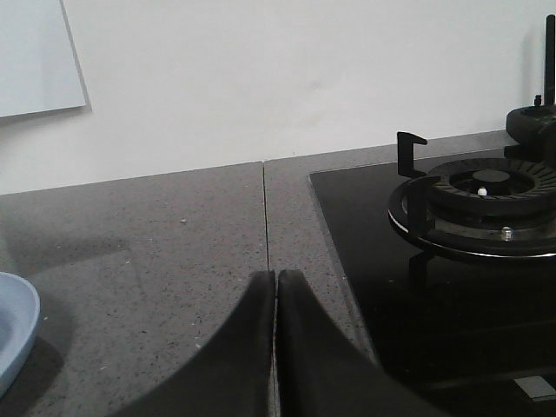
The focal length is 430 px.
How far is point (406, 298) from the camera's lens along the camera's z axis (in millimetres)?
308

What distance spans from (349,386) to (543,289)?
0.29m

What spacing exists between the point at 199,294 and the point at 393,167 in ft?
1.06

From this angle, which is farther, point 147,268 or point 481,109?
point 481,109

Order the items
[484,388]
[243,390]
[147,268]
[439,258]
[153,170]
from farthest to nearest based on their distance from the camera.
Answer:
1. [153,170]
2. [147,268]
3. [439,258]
4. [484,388]
5. [243,390]

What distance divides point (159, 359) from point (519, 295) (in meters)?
0.24

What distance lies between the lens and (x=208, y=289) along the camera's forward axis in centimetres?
36.0

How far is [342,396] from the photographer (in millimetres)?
63

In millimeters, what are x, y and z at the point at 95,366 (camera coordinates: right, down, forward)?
(-124, 113, 292)

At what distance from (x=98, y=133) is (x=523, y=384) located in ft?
2.01

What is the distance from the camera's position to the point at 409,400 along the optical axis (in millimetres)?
63

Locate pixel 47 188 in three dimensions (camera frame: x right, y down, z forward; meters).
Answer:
(-0.365, -0.013, 0.681)

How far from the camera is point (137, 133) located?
0.66 meters

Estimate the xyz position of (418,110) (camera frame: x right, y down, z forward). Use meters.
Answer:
(0.214, -0.135, 0.676)

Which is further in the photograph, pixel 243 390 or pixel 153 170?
pixel 153 170

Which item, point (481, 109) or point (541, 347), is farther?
point (481, 109)

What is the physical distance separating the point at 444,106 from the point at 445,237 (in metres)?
0.38

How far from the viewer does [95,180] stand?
2.230ft

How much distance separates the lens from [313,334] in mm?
84

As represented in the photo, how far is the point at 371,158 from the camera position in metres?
0.62

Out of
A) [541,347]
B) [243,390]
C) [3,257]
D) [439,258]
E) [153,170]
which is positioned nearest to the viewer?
[243,390]

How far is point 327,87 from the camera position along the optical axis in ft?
2.14

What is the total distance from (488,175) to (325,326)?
0.38 meters
